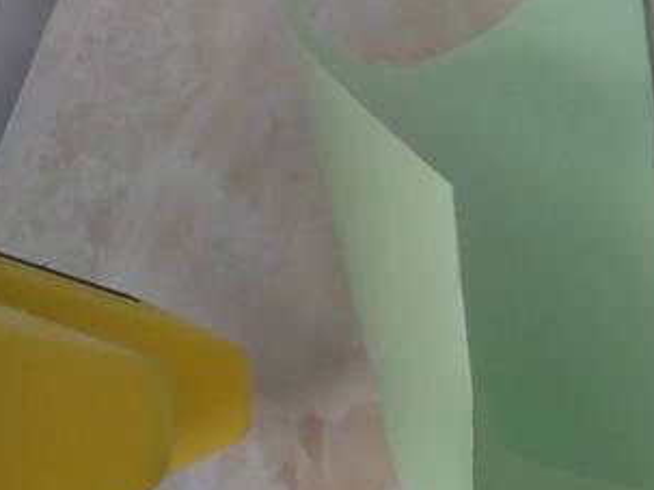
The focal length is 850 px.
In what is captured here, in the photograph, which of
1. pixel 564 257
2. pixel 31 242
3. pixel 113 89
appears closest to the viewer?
pixel 564 257

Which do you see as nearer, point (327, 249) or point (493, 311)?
point (493, 311)

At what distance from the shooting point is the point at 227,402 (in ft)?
0.43

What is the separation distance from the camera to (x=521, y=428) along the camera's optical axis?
0.13m

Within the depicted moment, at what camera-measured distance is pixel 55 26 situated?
0.58 meters

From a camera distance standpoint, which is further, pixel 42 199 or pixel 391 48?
pixel 42 199

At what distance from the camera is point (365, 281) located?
7.06 inches

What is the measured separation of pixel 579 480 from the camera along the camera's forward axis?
117 millimetres

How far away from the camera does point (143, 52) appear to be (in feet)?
1.26

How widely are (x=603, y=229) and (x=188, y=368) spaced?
6.6 centimetres

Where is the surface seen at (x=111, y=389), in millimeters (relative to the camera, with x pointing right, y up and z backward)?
(-22, -15, -94)

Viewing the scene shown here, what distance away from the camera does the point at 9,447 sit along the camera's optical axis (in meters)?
0.09

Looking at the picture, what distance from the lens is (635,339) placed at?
117 mm

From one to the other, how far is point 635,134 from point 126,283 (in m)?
0.21

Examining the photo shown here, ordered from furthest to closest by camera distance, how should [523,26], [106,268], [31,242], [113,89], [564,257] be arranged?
[31,242]
[113,89]
[106,268]
[523,26]
[564,257]

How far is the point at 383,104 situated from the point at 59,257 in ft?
0.78

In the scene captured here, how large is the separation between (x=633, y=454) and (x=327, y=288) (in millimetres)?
94

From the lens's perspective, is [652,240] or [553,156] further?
[553,156]

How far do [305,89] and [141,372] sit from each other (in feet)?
0.49

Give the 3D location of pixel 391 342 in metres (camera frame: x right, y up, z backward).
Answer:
(0.013, -0.019, -0.164)

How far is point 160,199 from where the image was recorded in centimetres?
30.3

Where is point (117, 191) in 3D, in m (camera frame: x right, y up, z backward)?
(-0.080, 0.021, -0.348)

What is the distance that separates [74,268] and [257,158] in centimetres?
14.4
